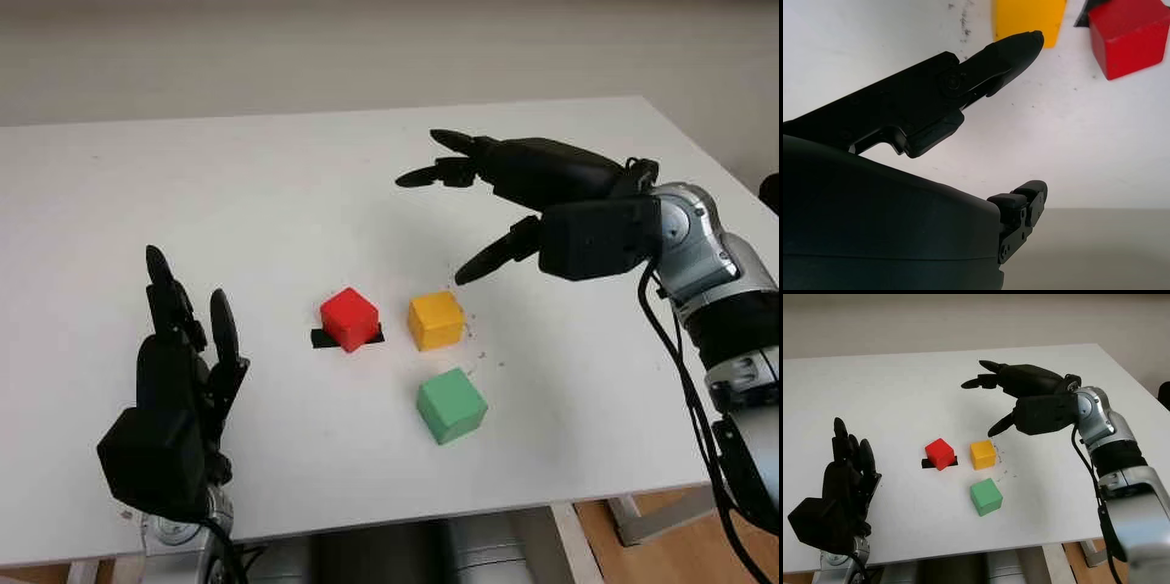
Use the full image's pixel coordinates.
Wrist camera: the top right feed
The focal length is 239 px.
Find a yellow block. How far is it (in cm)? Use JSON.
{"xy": [1029, 18], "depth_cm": 16.8}
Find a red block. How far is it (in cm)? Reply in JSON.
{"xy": [1129, 34], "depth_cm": 18.1}
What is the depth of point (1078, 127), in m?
0.363
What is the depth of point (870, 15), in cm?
21.4
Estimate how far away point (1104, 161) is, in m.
0.457
